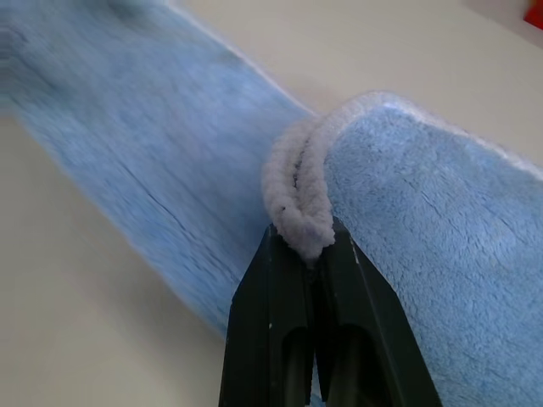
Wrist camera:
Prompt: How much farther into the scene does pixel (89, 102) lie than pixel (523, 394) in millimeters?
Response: Approximately 53 millimetres.

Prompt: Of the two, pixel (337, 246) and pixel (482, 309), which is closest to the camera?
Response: Pixel (337, 246).

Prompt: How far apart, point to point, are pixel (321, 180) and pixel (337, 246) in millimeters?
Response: Approximately 19 millimetres.

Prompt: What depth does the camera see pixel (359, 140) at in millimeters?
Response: Approximately 107 millimetres.

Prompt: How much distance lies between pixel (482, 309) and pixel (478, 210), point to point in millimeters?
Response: Approximately 31 millimetres.

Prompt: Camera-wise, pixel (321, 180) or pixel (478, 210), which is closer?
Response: Pixel (321, 180).

